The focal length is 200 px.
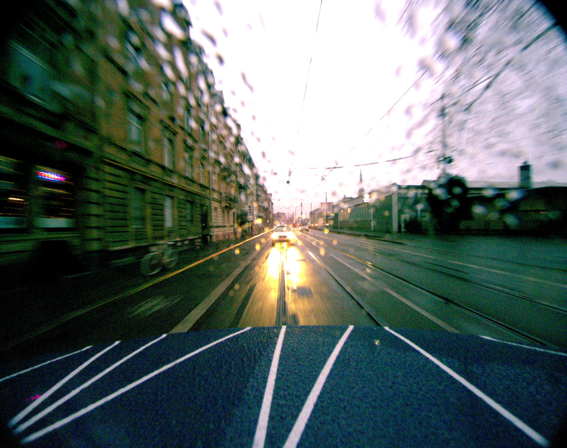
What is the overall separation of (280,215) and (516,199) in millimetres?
67073

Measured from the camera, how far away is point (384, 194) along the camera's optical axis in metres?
26.3

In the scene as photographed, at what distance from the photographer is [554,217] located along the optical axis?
14695mm

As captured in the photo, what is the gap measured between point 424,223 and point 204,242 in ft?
67.2

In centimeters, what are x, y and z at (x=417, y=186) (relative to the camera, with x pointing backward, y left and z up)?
(-2394, -1592, 482)

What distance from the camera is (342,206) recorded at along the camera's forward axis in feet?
148

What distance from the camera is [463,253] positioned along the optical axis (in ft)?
30.1

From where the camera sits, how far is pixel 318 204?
51496mm

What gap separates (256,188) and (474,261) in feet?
156

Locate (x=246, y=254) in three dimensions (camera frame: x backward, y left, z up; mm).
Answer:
(-11885, 2288, -1667)

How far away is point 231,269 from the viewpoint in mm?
7825

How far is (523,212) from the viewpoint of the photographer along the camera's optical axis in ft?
47.0

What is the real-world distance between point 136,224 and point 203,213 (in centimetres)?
793

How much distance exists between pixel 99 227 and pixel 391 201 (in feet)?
87.2

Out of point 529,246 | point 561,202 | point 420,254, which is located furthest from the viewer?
point 561,202

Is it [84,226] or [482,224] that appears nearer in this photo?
[84,226]

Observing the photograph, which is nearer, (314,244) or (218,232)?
(314,244)

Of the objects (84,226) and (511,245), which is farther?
(511,245)

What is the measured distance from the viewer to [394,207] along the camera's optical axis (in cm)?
2369

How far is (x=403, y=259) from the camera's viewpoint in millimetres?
8263

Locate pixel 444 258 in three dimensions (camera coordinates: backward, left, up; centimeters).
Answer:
(-831, -665, -134)

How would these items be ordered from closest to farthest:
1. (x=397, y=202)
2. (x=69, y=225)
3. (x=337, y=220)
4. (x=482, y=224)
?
(x=69, y=225)
(x=482, y=224)
(x=397, y=202)
(x=337, y=220)

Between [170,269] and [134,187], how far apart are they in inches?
174
